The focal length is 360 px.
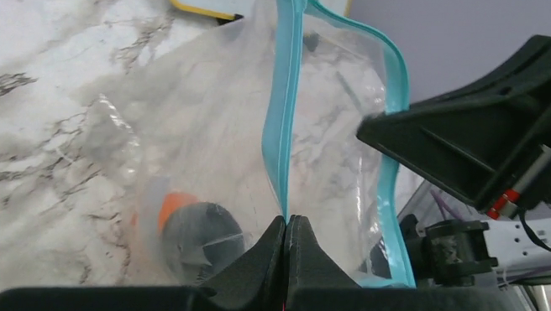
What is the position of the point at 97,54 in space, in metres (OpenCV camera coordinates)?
(-0.181, -0.102, 0.394)

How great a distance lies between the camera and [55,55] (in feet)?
1.21

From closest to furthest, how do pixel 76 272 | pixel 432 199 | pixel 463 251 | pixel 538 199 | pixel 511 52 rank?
1. pixel 538 199
2. pixel 76 272
3. pixel 463 251
4. pixel 511 52
5. pixel 432 199

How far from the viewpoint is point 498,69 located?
0.21m

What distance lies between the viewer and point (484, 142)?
19.9cm

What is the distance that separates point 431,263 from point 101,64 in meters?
0.47

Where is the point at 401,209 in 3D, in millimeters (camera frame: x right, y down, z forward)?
(221, 96, 618)

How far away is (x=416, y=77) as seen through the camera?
0.72 m

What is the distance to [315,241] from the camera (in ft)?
0.35

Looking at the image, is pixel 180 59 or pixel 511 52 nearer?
pixel 180 59

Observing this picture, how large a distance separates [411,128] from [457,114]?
26 mm

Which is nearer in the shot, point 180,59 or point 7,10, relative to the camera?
point 7,10

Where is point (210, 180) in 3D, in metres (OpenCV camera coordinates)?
(-0.072, 0.029, 0.417)

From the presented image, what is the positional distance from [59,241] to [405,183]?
0.54m

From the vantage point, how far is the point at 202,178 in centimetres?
41.3

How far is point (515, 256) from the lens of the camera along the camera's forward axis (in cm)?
42.1

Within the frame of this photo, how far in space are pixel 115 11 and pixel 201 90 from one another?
0.400 feet

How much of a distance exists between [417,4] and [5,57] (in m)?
0.63

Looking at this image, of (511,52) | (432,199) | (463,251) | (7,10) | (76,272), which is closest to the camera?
(76,272)

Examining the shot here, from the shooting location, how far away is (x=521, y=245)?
424 mm

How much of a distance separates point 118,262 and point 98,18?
0.844ft

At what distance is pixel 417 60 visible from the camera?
70.5 centimetres
